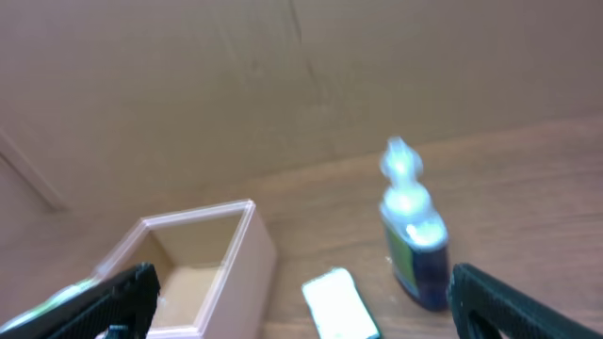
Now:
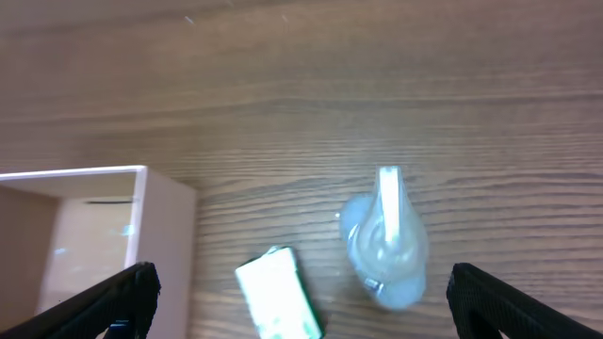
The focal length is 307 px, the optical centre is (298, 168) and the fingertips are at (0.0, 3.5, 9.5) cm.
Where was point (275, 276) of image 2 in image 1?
[336, 289]
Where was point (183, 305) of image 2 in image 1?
[253, 332]
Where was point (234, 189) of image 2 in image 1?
[305, 251]
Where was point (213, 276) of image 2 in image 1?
[282, 311]
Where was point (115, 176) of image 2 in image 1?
[225, 222]
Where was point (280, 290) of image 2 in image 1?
[340, 298]
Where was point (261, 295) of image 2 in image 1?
[324, 303]
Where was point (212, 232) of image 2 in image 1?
[285, 280]
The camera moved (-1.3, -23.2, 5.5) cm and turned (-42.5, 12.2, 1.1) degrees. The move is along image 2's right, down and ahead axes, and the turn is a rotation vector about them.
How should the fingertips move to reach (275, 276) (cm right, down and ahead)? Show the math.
Match in image 1: (336, 289)
Lens distortion: small
Without the rotation = (336, 289) rotated by (42.5, -12.2, -1.1) degrees = (267, 49)
Parallax in y = 49 − 276 = -227 px
Pixels from centre = 49 − 168 = -119 px
Depth = (focal length × move down − pixels from centre × move ahead) ÷ parallax = (307 × (-23.2) − (-119) × 5.5) ÷ (-227) = (-7122.4 − (-654.5)) ÷ (-227) = -6467.9 ÷ (-227) = 28.5 cm
Right of the camera = (x − centre x) × depth ÷ focal length = (275 − 298) × 28.5 ÷ 307 = -2.1 cm
Down from the camera = (y − centre y) × depth ÷ focal length = (276 − 168) × 28.5 ÷ 307 = 10.0 cm
From the fingertips = (right, down, depth) − fingertips = (-2.1, 10.0, 28.5) − (0.0, 3.5, 9.5) = (-2.1, 6.5, 19.0) cm
Between the fingers? no
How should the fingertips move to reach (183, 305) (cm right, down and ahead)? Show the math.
Match in image 1: (253, 332)
Lens distortion: small
Without the rotation = (253, 332) rotated by (42.5, -12.2, -1.1) degrees = (189, 92)
Parallax in y = 92 − 305 = -213 px
Pixels from centre = 92 − 168 = -76 px
Depth = (focal length × move down − pixels from centre × move ahead) ÷ parallax = (307 × (-23.2) − (-76) × 5.5) ÷ (-213) = (-7122.4 − (-418)) ÷ (-213) = -6704.4 ÷ (-213) = 31.5 cm
Right of the camera ≈ -12.0 cm
Down from the camera ≈ 14.2 cm
From the fingertips = (right, down, depth) − fingertips = (-12.0, 14.2, 31.5) − (0.0, 3.5, 9.5) = (-12.0, 10.7, 22.0) cm
Between the fingers? no
